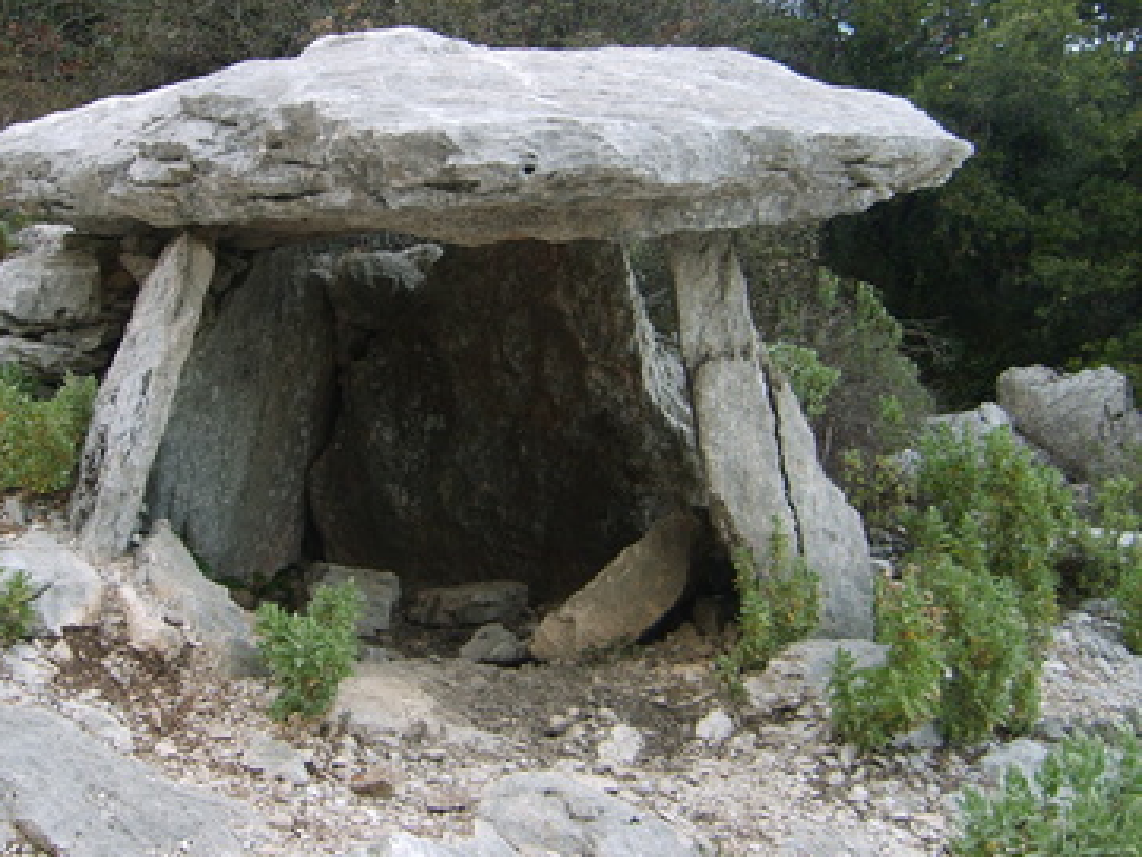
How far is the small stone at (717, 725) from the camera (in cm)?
515.2
